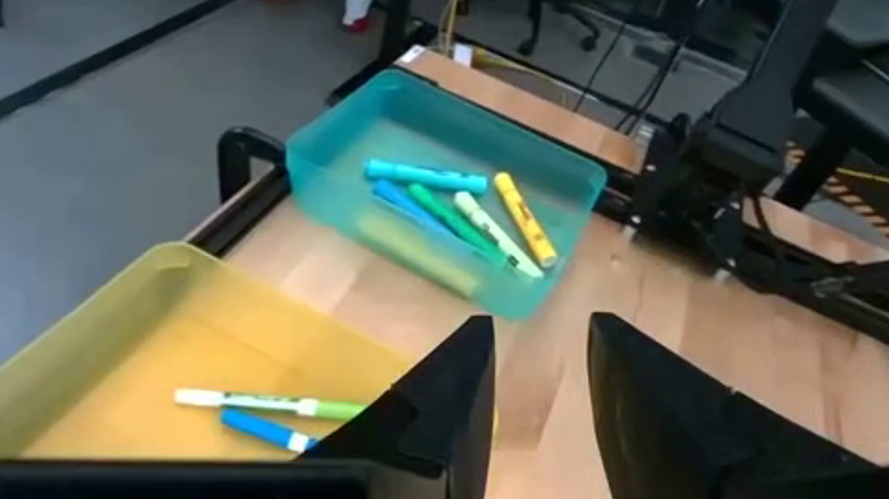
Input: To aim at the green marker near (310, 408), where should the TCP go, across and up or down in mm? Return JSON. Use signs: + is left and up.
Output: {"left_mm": 132, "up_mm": -192}
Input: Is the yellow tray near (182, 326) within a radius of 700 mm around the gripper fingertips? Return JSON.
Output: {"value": true}
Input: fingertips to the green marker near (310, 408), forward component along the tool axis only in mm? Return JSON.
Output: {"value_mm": 249}
